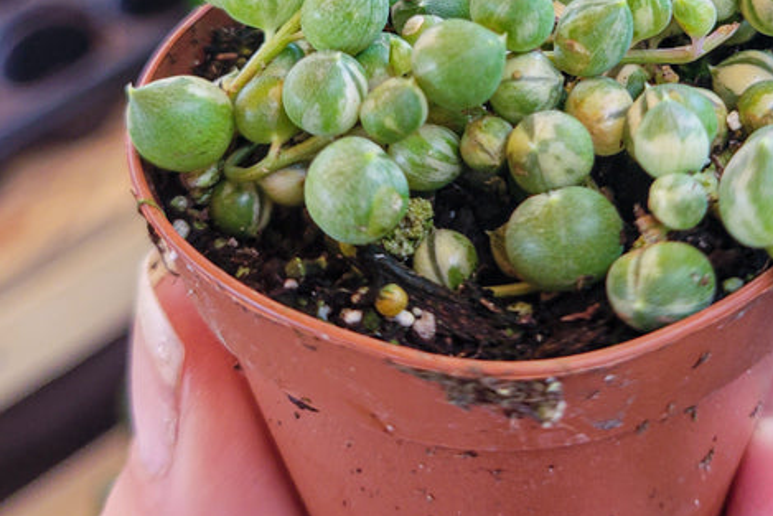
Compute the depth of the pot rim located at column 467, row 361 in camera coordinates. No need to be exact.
~12 centimetres.
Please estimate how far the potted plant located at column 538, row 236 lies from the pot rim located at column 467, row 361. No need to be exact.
~1 centimetre.
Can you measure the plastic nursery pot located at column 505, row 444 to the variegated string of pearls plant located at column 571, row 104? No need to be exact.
~3 centimetres.
